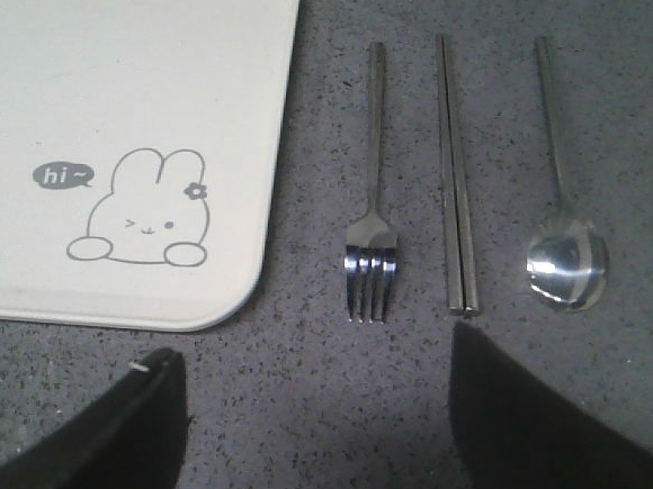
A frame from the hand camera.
What is the depth value of point (646, 223)?
A) 28.0 centimeters B) 56.7 centimeters
A)
How much extra depth does point (45, 80) have over point (382, 398)?
A) 5.2 centimeters B) 8.9 centimeters
B)
How far away does point (309, 69) sit from the point where this was shot?
A) 17.2 centimeters B) 33.3 centimeters
B)
So how far away from us is point (293, 11) in this picture?
A) 49.4 centimeters B) 16.7 centimeters C) 24.0 centimeters D) 34.4 centimeters
D)
How far back is point (64, 66) relative to point (624, 213), as seen by the camera?
A) 1.2 centimeters B) 2.3 centimeters C) 4.8 centimeters
C)
What's the spatial distance between point (382, 398) and point (646, 223)?
A) 70.8 centimeters B) 16.0 centimeters C) 33.7 centimeters
B)
